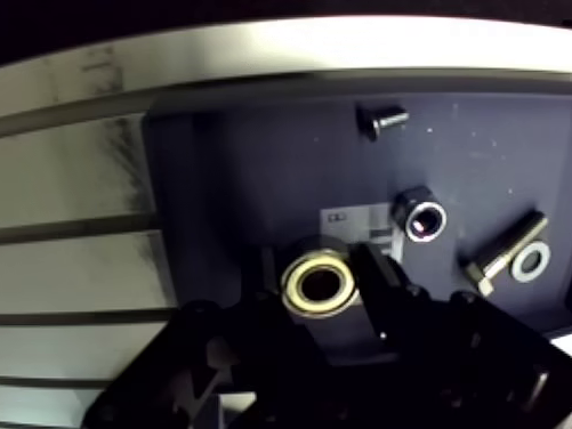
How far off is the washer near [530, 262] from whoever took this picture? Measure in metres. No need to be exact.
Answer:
0.20 metres from the camera.
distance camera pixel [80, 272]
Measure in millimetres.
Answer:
Depth: 181 millimetres.
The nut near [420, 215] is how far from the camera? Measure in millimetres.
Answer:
The camera is 171 millimetres from the nut near [420, 215].
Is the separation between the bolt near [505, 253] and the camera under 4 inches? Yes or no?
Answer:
no
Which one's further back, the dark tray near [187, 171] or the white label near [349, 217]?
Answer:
The white label is further.
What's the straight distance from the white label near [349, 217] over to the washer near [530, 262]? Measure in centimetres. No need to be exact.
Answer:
~10 centimetres
